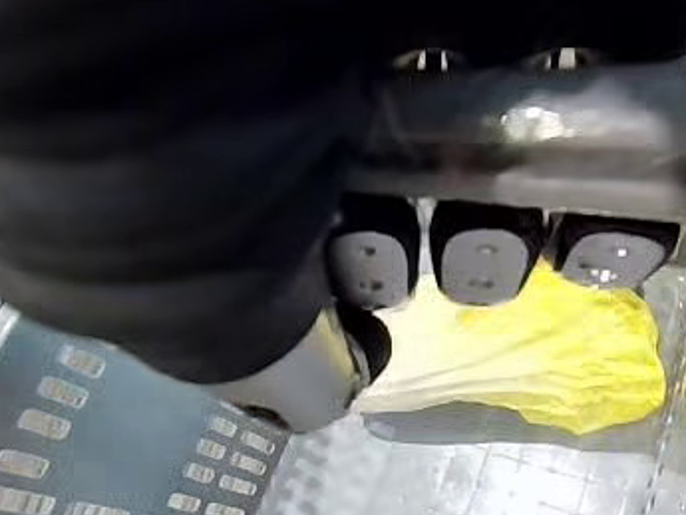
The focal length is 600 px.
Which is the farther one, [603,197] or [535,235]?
[535,235]

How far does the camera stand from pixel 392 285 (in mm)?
94

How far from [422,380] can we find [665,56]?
28.3 cm

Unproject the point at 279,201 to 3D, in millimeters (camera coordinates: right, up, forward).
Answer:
(-7, 6, 65)

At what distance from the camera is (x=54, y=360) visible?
26.0 cm

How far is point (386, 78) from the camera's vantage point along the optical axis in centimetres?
6.8

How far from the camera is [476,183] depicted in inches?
2.57

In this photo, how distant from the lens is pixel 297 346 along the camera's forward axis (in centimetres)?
8.5

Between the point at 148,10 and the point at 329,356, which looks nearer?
the point at 148,10

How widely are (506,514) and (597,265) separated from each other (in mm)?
295

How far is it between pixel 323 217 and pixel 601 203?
0.102 ft

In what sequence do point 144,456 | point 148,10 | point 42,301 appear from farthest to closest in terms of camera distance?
point 144,456
point 42,301
point 148,10

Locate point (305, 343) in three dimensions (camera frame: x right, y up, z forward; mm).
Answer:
(-5, -12, 86)

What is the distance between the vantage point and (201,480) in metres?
0.33

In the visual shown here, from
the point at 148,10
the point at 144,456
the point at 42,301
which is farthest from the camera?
the point at 144,456

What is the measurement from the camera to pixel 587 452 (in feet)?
1.07

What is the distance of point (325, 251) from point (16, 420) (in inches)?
8.68

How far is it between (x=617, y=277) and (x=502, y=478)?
11.46 inches

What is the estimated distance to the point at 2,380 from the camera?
24.4cm

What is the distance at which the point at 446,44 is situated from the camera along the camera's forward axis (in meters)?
0.07

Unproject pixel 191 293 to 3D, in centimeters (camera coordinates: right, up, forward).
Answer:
(-1.7, -0.4, 6.9)

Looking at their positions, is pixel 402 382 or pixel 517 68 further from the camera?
pixel 402 382

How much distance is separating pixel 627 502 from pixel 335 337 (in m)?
0.29
